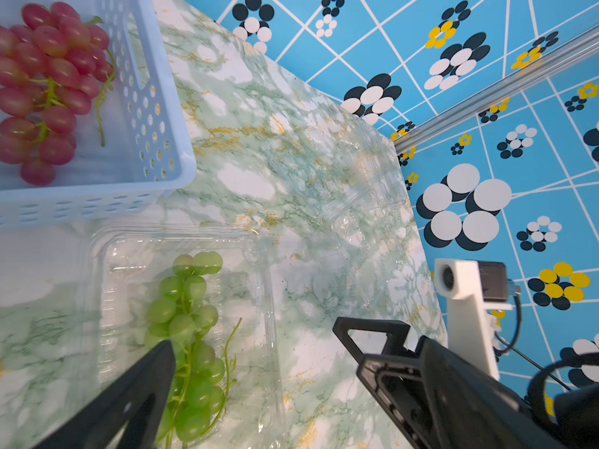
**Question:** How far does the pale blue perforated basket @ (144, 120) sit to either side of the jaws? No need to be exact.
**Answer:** Left 13 centimetres

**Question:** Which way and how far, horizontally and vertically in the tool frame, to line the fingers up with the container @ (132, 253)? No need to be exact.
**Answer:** Left 14 centimetres, down 4 centimetres

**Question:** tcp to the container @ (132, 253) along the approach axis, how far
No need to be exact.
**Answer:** 12 centimetres

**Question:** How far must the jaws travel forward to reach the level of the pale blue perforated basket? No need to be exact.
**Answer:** 16 centimetres

